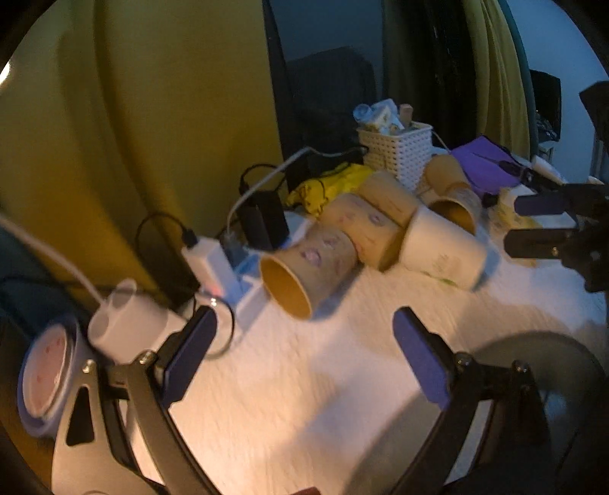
Operator: If the arm picks up the white cup @ <438, 249> and sets it down on the brown paper cup @ <301, 275>, is its sideways motion in the image leftward?
Robot: Yes.
Operator: Would turning the camera to the left make the white basket @ <402, 155> drift toward the edge of the frame?
Robot: Yes.
Operator: Tapping the white basket @ <402, 155> on its left edge sends it which way, toward the centre or away from the centre of the image?
Robot: Away from the centre.
